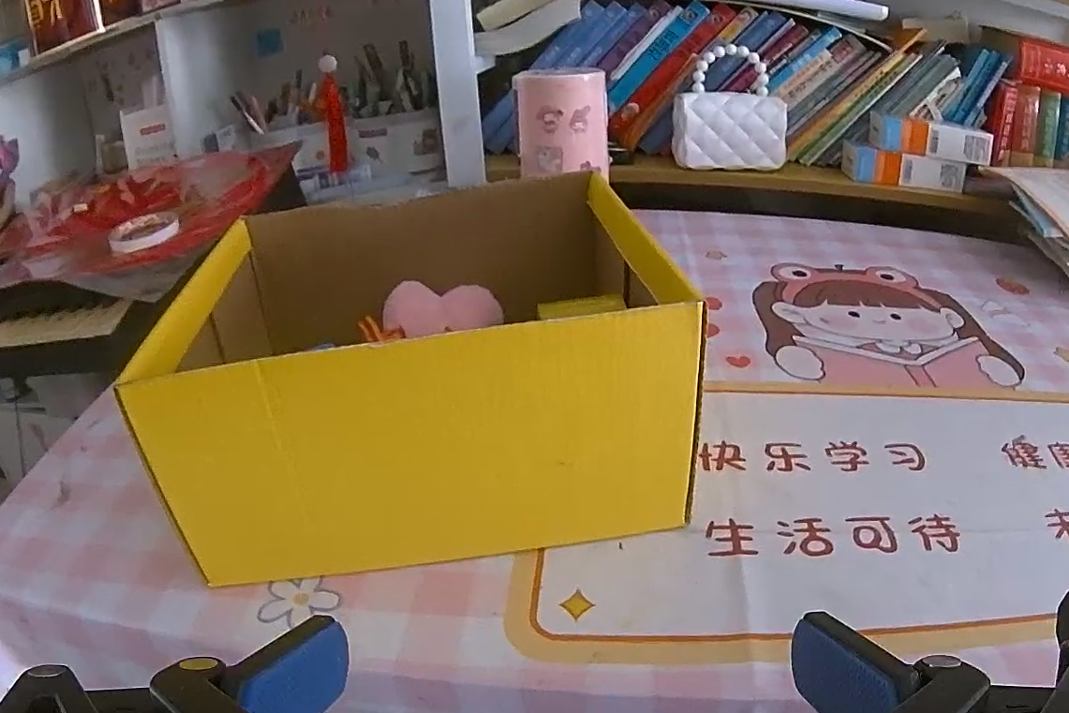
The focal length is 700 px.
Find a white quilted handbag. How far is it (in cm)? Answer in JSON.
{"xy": [719, 128], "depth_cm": 68.5}
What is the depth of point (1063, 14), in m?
0.610
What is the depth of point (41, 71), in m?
0.790
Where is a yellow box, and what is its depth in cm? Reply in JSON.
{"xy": [291, 458], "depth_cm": 26.9}
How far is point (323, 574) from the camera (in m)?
0.312
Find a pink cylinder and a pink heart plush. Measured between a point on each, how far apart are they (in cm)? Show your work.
Pink cylinder: pixel (562, 107), depth ≈ 57.1 cm
Pink heart plush: pixel (417, 310), depth ≈ 41.7 cm
Difference across the image ≈ 23.7 cm
Depth difference = 57.1 - 41.7 = 15.4 cm
Straight-line distance = √(difference across the image² + depth difference²) = √(23.7² + 15.4²) = 28.3 cm
